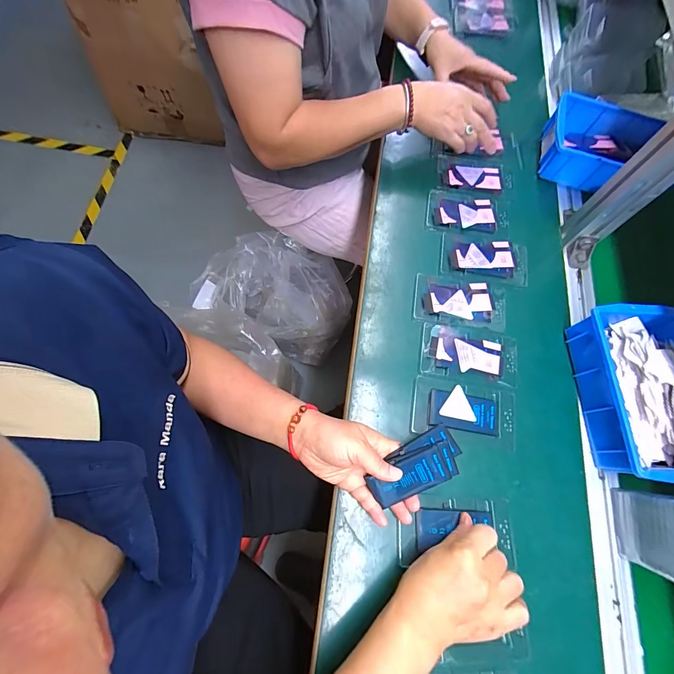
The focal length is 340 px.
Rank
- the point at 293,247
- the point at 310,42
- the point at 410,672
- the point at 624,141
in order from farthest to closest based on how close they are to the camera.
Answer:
the point at 293,247, the point at 624,141, the point at 310,42, the point at 410,672

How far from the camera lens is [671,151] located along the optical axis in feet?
1.24

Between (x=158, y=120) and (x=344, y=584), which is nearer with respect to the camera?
(x=344, y=584)

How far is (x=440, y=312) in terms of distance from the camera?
0.48 meters

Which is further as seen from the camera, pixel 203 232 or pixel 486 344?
pixel 203 232

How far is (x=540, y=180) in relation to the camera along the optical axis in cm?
57.9

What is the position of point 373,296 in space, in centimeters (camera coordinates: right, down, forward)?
(5.1, -5.7, 48.8)

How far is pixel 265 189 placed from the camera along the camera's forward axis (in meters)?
0.72

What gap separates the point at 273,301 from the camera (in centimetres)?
71.6

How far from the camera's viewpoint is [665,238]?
1.938 feet

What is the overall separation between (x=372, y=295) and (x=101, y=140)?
5.645 ft

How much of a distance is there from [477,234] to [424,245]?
0.279 ft

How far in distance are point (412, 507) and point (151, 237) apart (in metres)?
1.82

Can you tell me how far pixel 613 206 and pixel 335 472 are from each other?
49.3 centimetres

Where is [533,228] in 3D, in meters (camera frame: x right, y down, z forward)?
(0.309, -0.170, 0.542)

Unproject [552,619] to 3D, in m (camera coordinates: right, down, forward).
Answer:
(0.225, 0.294, 0.359)

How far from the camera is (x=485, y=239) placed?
20.54 inches

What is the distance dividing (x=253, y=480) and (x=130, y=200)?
5.463 ft

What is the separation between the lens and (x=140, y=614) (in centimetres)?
23.0

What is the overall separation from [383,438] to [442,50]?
0.68m

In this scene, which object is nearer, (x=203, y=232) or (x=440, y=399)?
(x=440, y=399)

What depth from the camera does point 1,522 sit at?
2.59 inches

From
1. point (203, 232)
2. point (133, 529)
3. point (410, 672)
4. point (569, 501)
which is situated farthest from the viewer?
point (203, 232)
